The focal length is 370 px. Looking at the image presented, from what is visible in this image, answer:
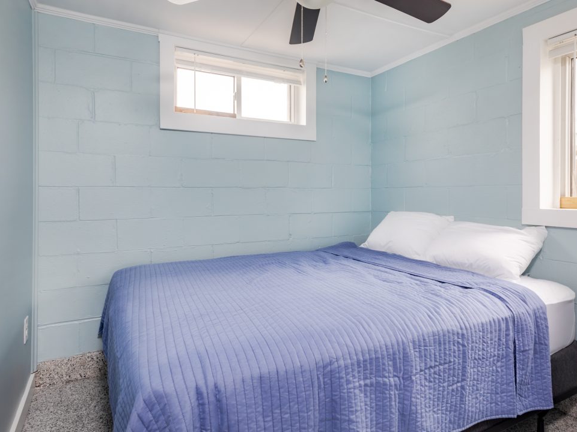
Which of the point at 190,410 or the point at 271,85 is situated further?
the point at 271,85

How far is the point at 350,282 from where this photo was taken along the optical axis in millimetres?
1862

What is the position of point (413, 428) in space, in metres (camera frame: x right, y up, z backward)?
(0.43, -0.72, -1.23)

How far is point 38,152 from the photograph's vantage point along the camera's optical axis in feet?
7.73

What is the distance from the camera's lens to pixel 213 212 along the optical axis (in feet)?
9.29

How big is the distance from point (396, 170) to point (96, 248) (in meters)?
2.36

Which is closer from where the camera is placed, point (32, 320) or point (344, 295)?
point (344, 295)

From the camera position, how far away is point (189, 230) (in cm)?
276

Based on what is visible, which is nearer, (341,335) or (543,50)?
(341,335)

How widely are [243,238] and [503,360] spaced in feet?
6.46

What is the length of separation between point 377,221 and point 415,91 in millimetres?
1176

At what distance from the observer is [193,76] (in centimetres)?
288

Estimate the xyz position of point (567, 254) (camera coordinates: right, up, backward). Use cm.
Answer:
(154, -21, -194)

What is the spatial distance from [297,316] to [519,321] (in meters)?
0.95

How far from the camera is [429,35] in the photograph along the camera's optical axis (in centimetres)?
260

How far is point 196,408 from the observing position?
0.95 metres

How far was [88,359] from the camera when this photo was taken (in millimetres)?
2483

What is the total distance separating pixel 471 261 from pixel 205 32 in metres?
2.33

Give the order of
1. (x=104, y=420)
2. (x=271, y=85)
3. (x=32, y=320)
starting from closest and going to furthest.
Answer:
1. (x=104, y=420)
2. (x=32, y=320)
3. (x=271, y=85)

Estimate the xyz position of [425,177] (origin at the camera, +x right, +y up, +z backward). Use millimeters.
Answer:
(1088, 307, -2866)

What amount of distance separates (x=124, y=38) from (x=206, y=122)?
0.74m

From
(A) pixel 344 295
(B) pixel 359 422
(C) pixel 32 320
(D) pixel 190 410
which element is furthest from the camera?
(C) pixel 32 320

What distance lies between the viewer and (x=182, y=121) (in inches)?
106
